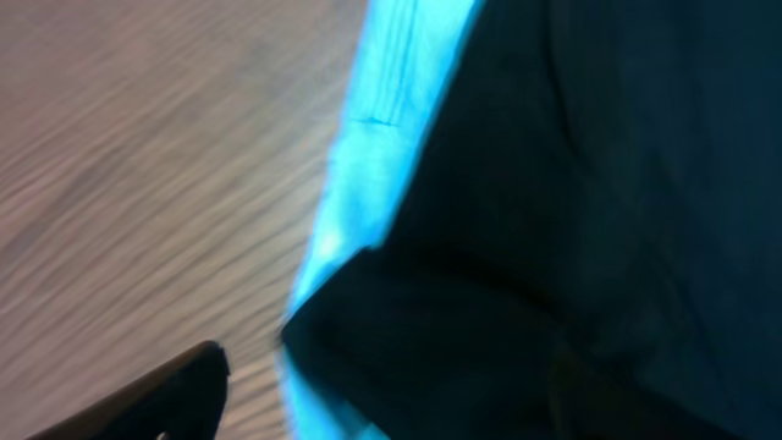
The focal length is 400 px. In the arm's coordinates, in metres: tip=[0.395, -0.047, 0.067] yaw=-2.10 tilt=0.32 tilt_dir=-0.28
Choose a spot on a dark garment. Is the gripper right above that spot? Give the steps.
Dark garment: pixel (584, 240)
Going straight down, the gripper lands at: (401, 282)
Offset right in the picture ≈ 0.072 m
Offset up in the picture ≈ 0.019 m
Picture right, in the arm's axes = (cos(yaw), sin(yaw)) = (cos(-2.10), sin(-2.10)) = (-0.505, -0.863)
Picture up, in the arm's axes = (-sin(yaw), cos(yaw)) = (0.863, -0.505)
Move = offset right × picture right + offset up × picture up = 0.072 × (-0.505, -0.863) + 0.019 × (0.863, -0.505) = (-0.020, -0.072) m
Goal = tip + move = (0.395, -0.047) + (-0.020, -0.072) = (0.375, -0.119) m
Distance to move = √((-0.020)² + (-0.072)²) = 0.075 m
Lined up (within 0.02 m)? 0.075 ≥ 0.02, so no
